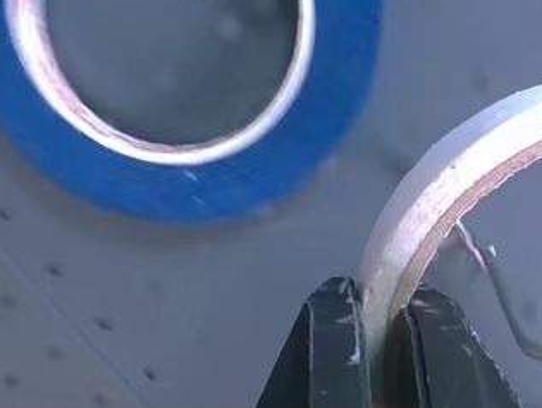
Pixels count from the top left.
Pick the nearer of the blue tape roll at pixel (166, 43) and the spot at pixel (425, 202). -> Closer: the spot at pixel (425, 202)
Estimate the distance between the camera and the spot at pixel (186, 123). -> The depth is 20.9 centimetres.
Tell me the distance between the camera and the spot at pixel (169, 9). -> Estimated at 20.0 centimetres.
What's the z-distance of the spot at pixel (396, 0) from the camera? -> About 19.0 centimetres from the camera.
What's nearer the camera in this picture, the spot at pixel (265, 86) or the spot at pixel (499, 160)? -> I'd say the spot at pixel (499, 160).
